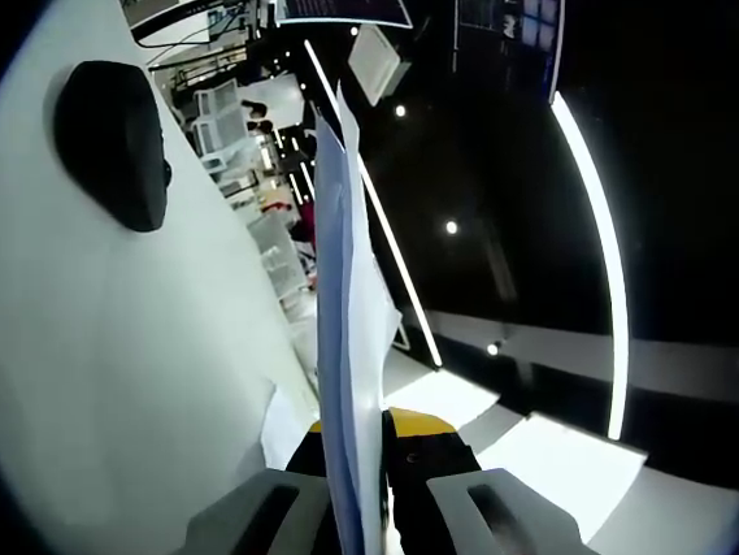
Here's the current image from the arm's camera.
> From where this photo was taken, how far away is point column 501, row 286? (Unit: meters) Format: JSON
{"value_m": 2.796}
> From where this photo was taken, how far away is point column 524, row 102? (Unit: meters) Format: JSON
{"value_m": 1.628}
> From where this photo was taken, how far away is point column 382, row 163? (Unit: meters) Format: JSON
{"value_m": 3.938}
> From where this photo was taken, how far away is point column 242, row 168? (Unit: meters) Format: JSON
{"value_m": 2.911}
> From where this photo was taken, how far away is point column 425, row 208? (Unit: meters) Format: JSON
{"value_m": 3.526}
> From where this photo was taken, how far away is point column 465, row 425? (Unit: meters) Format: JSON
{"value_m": 3.139}
